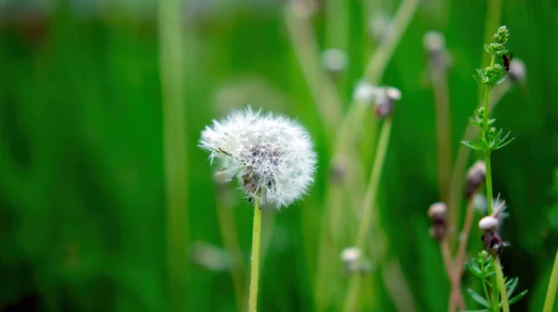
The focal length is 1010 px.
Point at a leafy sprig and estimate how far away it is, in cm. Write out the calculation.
Location: (489, 81)
Endpoints: (484, 151), (500, 26)
Apparent size = sqrt((500 - 484)^2 + (151 - 26)^2) = 126 px
Actual size ≈ 4.5 cm
Distance from the camera = focal length * actual size / apparent size = 1010 * 4.5 / 126 = 36.1 cm
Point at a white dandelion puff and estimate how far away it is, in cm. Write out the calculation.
Location: (263, 154)
Endpoints: (206, 126), (312, 182)
Apparent size = sqrt((312 - 206)^2 + (182 - 126)^2) = 120 px
Actual size ≈ 4.6 cm
Distance from the camera = focal length * actual size / apparent size = 1010 * 4.6 / 120 = 38.7 cm
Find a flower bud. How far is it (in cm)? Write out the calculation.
Location: (438, 220)
Endpoints: (438, 201), (439, 240)
Apparent size = sqrt((439 - 438)^2 + (240 - 201)^2) = 39 px
Actual size ≈ 1.6 cm
Distance from the camera = focal length * actual size / apparent size = 1010 * 1.6 / 39 = 41.4 cm
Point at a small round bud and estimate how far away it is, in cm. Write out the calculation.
Location: (475, 177)
Endpoints: (468, 197), (482, 161)
Apparent size = sqrt((482 - 468)^2 + (197 - 161)^2) = 39 px
Actual size ≈ 1.6 cm
Distance from the camera = focal length * actual size / apparent size = 1010 * 1.6 / 39 = 41.4 cm
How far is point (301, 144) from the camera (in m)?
0.393
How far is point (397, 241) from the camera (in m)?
0.615
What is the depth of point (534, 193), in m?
0.570
